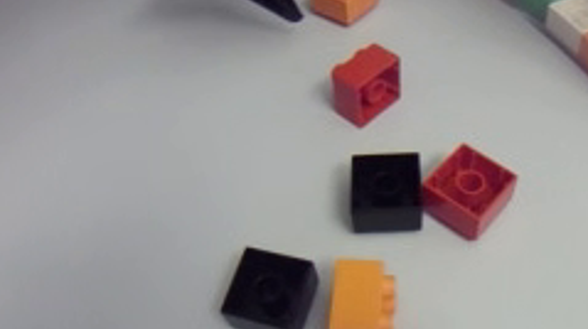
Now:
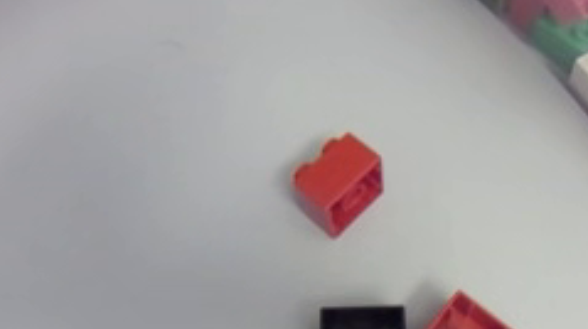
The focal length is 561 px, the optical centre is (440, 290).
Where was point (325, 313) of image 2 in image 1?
[356, 160]
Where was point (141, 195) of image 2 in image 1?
[198, 107]
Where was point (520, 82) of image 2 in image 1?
[507, 32]
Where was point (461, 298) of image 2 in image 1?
[465, 148]
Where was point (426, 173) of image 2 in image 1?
[435, 87]
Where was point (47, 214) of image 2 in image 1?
[112, 125]
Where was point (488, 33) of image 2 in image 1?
[480, 1]
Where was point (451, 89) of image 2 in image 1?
[452, 36]
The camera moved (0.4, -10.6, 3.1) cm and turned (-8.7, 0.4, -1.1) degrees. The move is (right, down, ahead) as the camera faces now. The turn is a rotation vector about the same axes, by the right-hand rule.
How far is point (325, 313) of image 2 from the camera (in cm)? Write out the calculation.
In image 1: (356, 160)
Lens distortion: small
With the camera's turn undone = (356, 160) rotated by (8.7, -0.4, 1.1) degrees = (351, 64)
Parallax in y = 64 − 313 = -249 px
Pixels from centre = 64 − 290 = -226 px
Depth = (focal length × move down − pixels from centre × move ahead) ÷ parallax = (561 × (-10.6) − (-226) × 3.1) ÷ (-249) = (-5946.6 − (-700.6)) ÷ (-249) = -5246 ÷ (-249) = 21.1 cm
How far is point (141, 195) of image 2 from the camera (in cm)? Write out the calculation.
In image 1: (198, 107)
Lens distortion: too large to triangulate
Depth ≈ 23.9 cm
